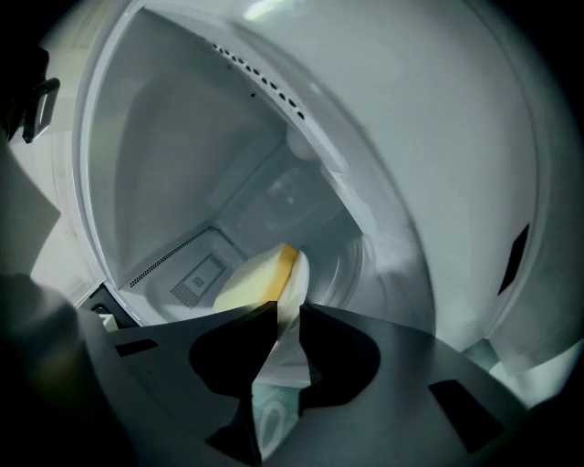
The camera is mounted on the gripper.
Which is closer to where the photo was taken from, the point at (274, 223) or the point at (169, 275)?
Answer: point at (169, 275)
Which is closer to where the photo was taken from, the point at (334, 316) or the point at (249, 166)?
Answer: point at (334, 316)
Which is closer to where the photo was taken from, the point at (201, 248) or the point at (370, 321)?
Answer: point at (370, 321)
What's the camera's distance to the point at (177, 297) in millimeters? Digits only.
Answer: 201
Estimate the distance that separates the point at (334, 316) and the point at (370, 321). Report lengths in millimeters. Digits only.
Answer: 21
